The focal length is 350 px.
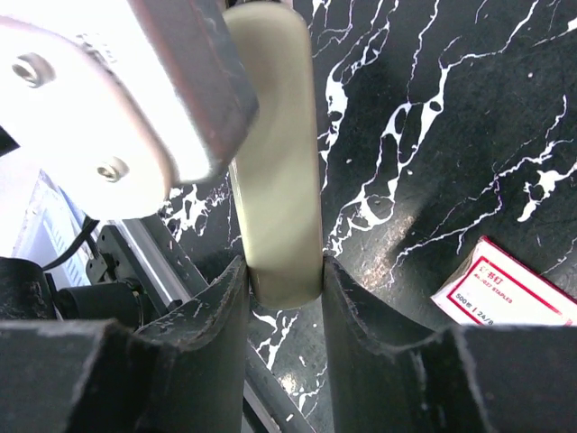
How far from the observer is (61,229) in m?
0.447

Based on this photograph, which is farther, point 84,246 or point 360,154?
point 84,246

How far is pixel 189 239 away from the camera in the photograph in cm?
30.5

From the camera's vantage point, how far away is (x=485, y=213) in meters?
0.174

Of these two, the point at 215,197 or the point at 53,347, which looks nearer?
the point at 53,347

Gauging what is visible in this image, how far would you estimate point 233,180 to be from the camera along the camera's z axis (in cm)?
10.7

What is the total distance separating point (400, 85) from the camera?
0.665 feet

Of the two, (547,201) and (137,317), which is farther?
(137,317)

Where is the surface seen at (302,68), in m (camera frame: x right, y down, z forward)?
(0.003, -0.038, 0.087)

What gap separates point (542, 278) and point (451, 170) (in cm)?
6.6

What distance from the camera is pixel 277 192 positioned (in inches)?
4.20

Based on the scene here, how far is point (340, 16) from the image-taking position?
0.749ft

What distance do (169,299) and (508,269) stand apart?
0.858ft

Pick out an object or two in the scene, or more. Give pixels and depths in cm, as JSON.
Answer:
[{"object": "red-and-white staple box", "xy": [506, 288], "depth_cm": 15.8}, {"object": "stapler", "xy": [275, 181], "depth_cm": 10.5}]

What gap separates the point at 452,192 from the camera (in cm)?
18.4

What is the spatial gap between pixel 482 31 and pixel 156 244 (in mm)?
300

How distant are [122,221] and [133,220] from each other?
0.51 inches

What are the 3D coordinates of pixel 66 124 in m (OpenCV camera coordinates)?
(-0.040, -0.017, 0.063)
